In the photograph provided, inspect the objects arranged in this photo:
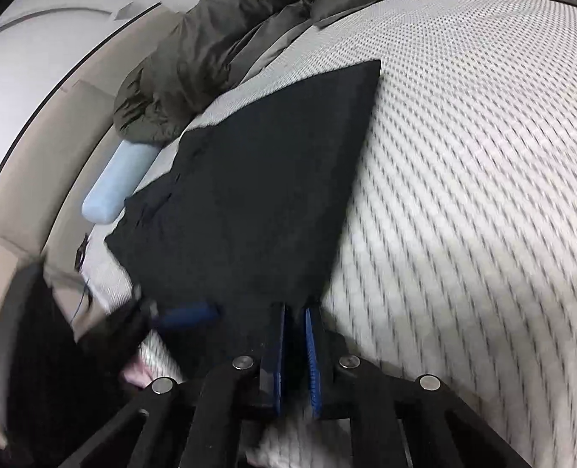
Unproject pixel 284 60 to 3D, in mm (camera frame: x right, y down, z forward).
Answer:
(-11, -413, 522)

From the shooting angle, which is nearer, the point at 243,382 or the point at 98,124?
the point at 243,382

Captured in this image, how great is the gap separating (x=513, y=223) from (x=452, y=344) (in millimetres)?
70

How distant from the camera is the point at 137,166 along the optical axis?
0.832m

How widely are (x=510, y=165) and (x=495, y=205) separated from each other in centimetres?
3.2

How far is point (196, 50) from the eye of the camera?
1.901 ft

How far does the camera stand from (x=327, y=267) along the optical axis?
0.532 feet

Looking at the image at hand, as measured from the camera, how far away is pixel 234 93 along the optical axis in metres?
0.626

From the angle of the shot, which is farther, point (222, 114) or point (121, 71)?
point (121, 71)

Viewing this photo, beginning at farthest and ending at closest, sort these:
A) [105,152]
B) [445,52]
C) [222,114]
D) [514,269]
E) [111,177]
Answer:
[105,152] > [111,177] > [222,114] > [445,52] > [514,269]

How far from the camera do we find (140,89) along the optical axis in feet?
2.576

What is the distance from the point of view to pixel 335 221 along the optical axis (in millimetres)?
169

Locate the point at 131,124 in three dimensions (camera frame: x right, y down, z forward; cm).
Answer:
(-60.0, -42.6, 80.9)

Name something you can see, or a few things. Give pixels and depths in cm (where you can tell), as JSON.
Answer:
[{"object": "bed", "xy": [471, 168]}, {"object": "grey duvet", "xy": [212, 40], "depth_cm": 57.5}, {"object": "light blue pillow", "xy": [118, 183], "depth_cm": 78.4}, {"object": "pants", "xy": [255, 192]}]

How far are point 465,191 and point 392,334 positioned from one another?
9.0 cm

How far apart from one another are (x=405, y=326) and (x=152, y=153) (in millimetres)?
1026

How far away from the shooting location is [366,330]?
130 mm

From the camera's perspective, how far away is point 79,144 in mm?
1038
